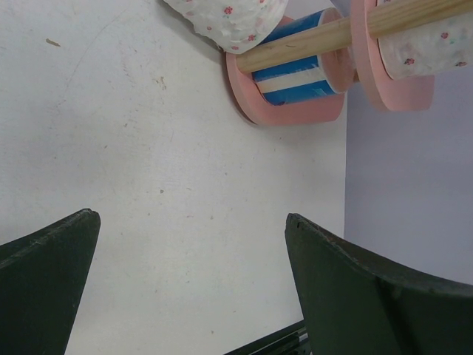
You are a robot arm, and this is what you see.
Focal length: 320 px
Turning the image 90 degrees counterclockwise, in which half would the pink board at <395, 95> land, bottom or top?
Top.
If an object sitting exactly at the photo's centre swapped places with the pink board at <395, 95>, which way would the pink board at <395, 95> move, right or left?
Left.
Suppose the image is cut in two down the middle and only the left piece is saved. Is the roll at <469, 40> in the saved piece?
No.
To drag the roll toward the middle of the image, which side of it do you hold, left or right?
Left.
